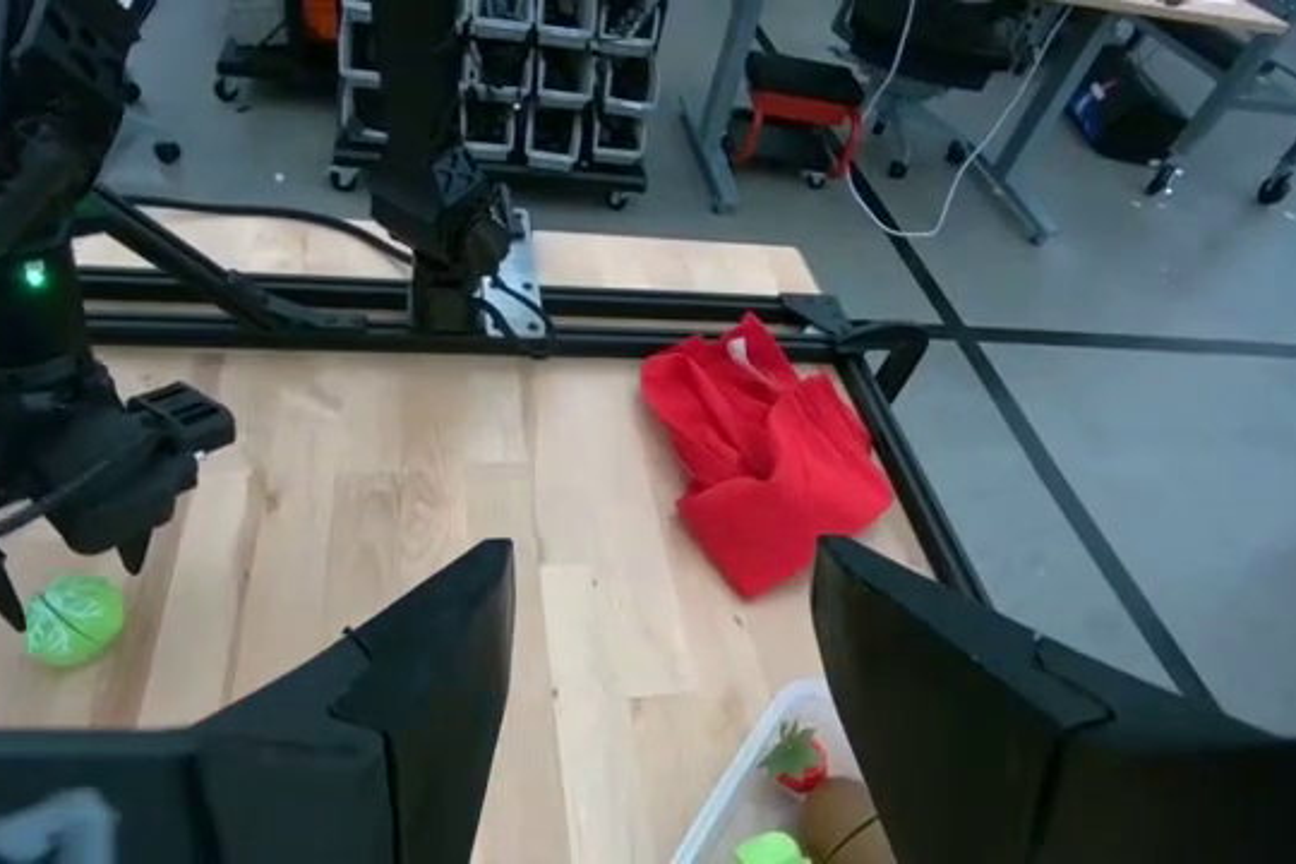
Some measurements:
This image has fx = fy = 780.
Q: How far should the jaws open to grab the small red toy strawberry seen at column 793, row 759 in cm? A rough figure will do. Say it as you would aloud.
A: Three centimetres
